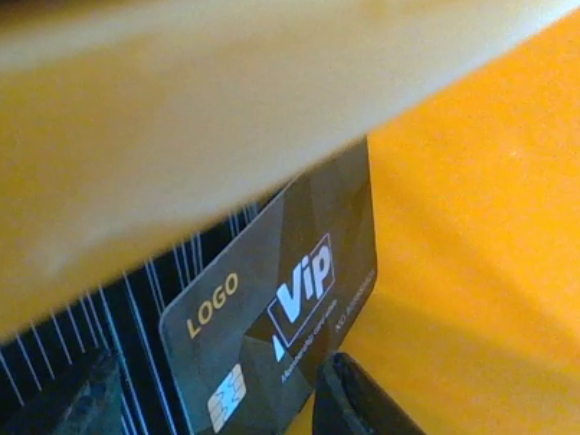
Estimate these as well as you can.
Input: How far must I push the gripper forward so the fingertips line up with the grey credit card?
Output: That'd be 0.021 m.
